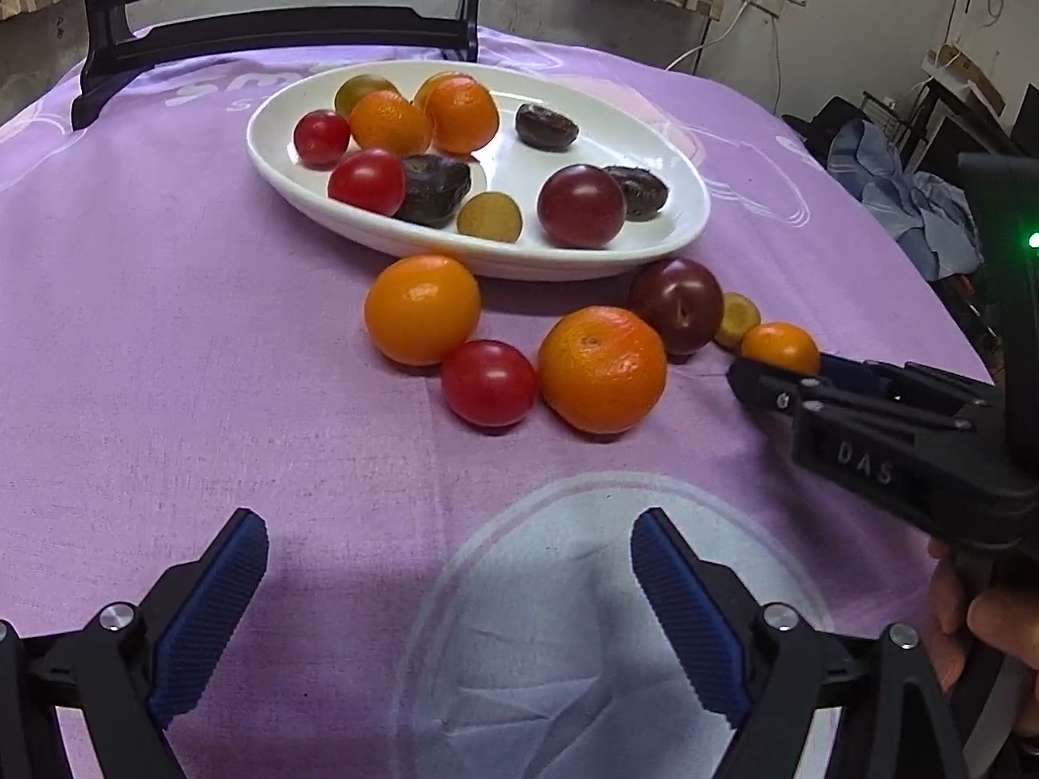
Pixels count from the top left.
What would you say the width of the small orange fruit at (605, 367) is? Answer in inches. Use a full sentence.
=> The breadth of the small orange fruit at (605, 367) is about 1.7 in.
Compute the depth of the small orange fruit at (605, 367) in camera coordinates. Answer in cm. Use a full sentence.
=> The estimated depth of the small orange fruit at (605, 367) from the camera is 14.7 cm.
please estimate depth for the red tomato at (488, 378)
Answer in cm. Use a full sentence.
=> The z-distance from the camera to the red tomato at (488, 378) is 14.8 cm.
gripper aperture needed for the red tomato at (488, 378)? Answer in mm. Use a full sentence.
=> The estimated width of the red tomato at (488, 378) is 30 mm.
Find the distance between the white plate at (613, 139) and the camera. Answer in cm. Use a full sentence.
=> The camera sees the white plate at (613, 139) at a depth of 30.1 cm.
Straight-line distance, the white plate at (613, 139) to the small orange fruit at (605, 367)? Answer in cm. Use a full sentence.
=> The distance separating the white plate at (613, 139) and the small orange fruit at (605, 367) is roughly 23.6 cm.
